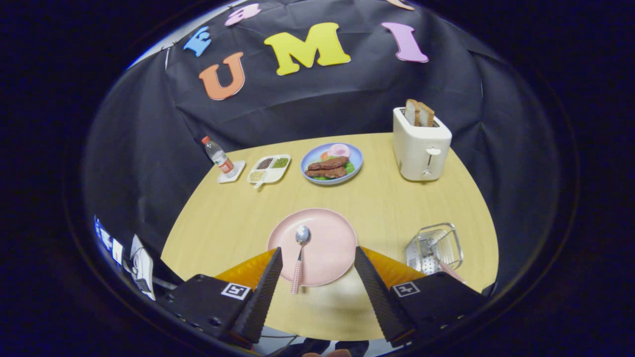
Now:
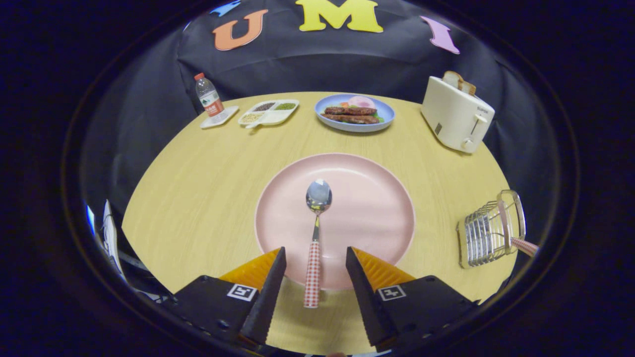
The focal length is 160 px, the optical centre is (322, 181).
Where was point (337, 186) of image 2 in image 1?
[314, 229]
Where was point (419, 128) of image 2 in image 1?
[387, 165]
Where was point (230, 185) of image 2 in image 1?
[251, 231]
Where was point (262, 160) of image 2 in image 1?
[269, 213]
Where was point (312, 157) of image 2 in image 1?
[297, 212]
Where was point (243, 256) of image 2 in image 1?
hidden
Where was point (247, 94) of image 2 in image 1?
[249, 144]
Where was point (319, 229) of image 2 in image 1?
[303, 254]
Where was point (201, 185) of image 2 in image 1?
[231, 230]
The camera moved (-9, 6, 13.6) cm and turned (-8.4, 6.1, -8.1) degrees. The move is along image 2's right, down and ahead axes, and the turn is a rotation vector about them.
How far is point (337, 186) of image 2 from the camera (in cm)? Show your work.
In image 1: (314, 229)
Lens distortion: too large to triangulate
Estimated depth ≈ 22.6 cm
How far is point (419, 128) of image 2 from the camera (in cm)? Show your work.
In image 1: (387, 165)
Lens distortion: too large to triangulate
Estimated depth ≈ 34.2 cm
